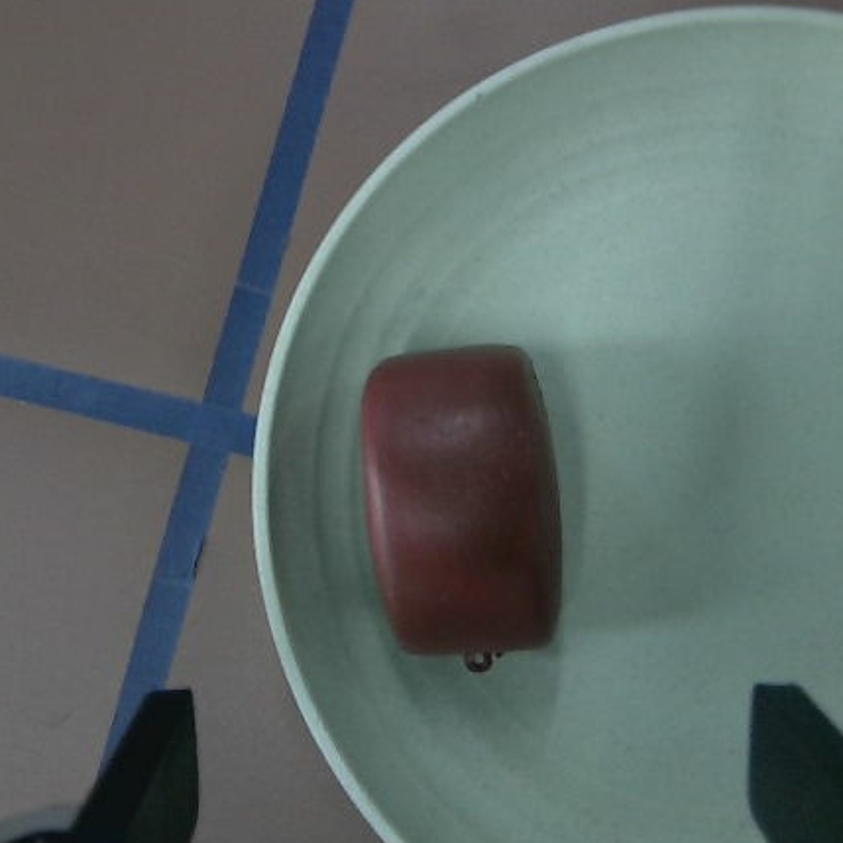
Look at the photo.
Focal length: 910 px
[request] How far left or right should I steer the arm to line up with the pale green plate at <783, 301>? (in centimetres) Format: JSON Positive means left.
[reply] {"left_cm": -7.4}
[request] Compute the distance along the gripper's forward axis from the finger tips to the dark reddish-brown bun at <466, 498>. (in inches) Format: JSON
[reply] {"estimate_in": 0.5}
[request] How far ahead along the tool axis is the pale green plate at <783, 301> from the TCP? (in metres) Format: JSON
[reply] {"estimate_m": 0.050}
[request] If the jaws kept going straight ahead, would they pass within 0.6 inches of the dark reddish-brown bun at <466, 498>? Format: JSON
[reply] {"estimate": false}
